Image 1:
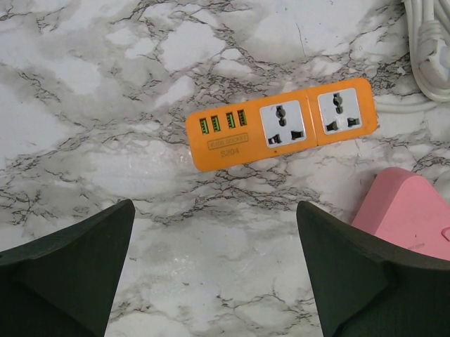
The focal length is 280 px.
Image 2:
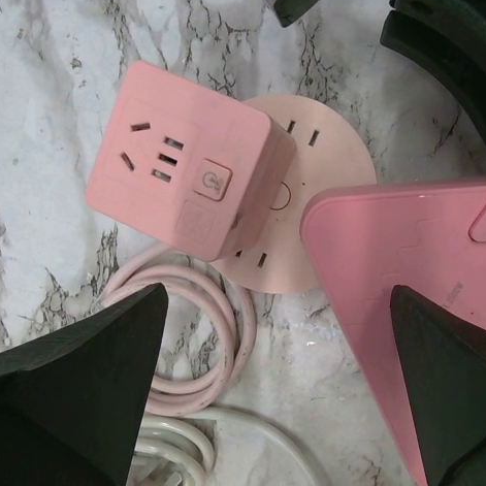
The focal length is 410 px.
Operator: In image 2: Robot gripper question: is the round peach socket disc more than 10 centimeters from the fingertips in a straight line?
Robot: no
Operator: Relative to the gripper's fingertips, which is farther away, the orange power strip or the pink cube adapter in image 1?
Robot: the pink cube adapter
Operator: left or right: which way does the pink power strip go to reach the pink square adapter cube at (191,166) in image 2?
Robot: left
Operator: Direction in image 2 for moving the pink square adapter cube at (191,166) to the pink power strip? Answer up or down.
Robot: down
